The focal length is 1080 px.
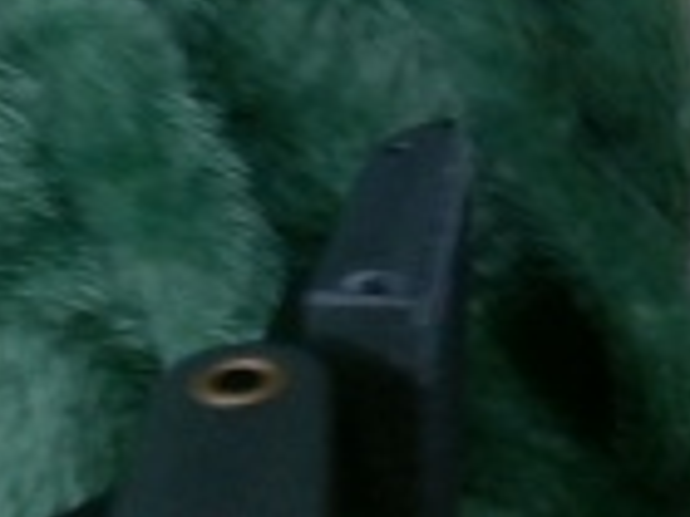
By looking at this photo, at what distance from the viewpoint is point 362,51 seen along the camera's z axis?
99mm

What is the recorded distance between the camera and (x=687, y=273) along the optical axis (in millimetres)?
79

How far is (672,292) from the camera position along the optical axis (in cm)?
7.7

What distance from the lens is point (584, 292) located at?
3.05 inches

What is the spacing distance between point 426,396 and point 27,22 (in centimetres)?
4.7

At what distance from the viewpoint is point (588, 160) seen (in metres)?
0.080

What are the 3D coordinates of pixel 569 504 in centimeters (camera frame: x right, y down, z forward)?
(1.7, 1.8, 8.1)

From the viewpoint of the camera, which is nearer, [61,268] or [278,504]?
[278,504]

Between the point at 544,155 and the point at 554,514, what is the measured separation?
1.05 inches

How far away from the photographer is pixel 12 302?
3.19 inches

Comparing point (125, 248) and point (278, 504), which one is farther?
point (125, 248)

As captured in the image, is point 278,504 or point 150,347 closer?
point 278,504

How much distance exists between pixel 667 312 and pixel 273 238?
0.106 ft

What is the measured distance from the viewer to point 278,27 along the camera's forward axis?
0.101 meters

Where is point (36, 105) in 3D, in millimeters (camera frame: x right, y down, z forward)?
(-28, -14, 102)

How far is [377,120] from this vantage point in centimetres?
9.7

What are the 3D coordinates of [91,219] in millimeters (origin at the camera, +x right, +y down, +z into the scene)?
(-19, -3, 84)

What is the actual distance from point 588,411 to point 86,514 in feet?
0.120

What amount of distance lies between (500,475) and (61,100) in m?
0.053

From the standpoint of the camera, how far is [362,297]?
69 mm
